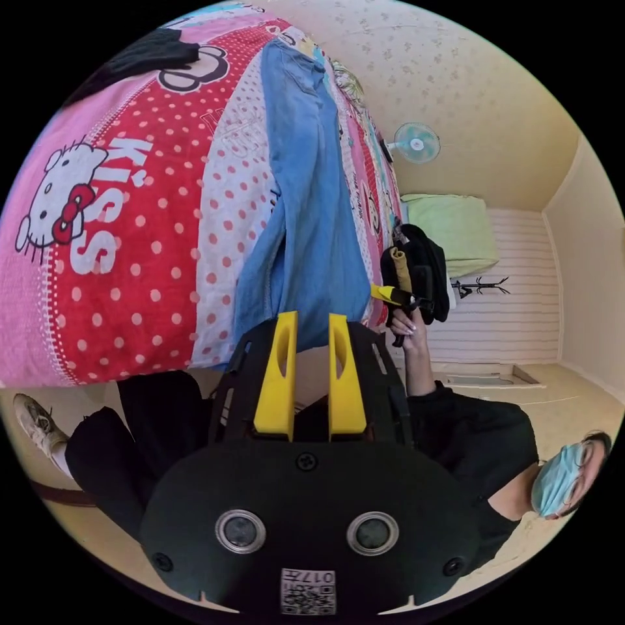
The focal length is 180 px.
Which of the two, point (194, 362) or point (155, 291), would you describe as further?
point (194, 362)

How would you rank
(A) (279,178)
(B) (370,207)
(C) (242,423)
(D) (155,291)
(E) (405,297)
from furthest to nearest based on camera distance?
(B) (370,207), (E) (405,297), (A) (279,178), (D) (155,291), (C) (242,423)

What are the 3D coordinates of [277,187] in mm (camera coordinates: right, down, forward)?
(-46, -166, 192)

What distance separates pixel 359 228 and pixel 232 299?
43.8 centimetres

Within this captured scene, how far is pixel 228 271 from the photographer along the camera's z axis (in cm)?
14.9

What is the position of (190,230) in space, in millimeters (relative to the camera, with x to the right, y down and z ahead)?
(-96, -69, 113)

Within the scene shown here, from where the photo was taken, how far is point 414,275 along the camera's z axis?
0.612 meters

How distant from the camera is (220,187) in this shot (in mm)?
130

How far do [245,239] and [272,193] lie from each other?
0.079 metres

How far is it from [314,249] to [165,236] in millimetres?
192

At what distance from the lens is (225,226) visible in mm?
140

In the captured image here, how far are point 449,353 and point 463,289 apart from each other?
3.114 ft

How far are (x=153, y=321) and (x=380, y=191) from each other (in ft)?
3.289

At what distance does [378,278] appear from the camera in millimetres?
567

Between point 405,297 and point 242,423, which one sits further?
point 405,297

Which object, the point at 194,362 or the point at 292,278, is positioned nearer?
the point at 194,362

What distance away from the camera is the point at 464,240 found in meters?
1.691

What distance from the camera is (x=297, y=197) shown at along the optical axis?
0.662 ft

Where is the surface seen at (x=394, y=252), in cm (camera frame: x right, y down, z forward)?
(30.8, -26.2, 64.5)

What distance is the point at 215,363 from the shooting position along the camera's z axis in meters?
0.175

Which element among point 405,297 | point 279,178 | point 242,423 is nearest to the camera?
point 242,423

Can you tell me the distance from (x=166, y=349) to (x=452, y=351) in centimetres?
302.6

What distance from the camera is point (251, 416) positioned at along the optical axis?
2.53 inches
